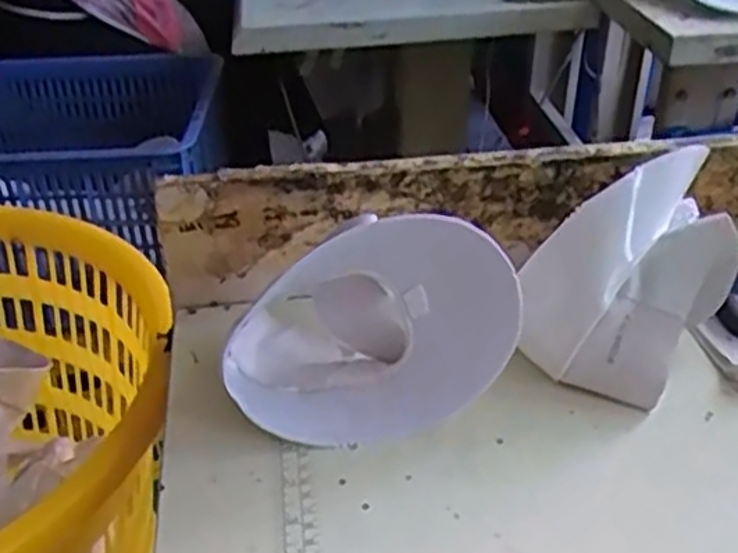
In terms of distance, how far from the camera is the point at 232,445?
1.547 feet

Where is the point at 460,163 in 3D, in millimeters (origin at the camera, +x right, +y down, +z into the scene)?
(57, -70, 545)

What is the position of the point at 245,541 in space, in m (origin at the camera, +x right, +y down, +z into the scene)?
(-0.059, 0.126, 0.411)

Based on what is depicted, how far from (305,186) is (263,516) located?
0.208 m

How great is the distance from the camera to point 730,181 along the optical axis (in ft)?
1.883

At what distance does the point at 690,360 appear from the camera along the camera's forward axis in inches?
19.86

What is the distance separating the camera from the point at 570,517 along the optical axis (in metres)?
0.426

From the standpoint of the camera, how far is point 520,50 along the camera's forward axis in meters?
1.791

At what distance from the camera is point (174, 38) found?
5.603ft

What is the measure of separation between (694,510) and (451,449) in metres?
0.120

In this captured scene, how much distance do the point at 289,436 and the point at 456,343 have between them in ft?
0.337

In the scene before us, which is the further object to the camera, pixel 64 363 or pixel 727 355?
pixel 64 363

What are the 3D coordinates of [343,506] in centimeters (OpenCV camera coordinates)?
(-1.3, 11.5, 43.5)

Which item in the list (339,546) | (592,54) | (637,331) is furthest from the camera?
(592,54)

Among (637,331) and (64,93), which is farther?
(64,93)

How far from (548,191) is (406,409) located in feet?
0.580

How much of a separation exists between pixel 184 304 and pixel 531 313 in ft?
0.770

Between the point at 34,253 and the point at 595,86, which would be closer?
the point at 34,253

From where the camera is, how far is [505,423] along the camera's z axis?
478mm

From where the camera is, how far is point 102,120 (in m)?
1.399

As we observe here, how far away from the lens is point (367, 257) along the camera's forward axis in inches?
17.79

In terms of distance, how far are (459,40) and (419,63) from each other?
0.439 ft

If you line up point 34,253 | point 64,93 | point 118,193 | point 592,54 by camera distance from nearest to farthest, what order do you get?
point 34,253
point 118,193
point 64,93
point 592,54
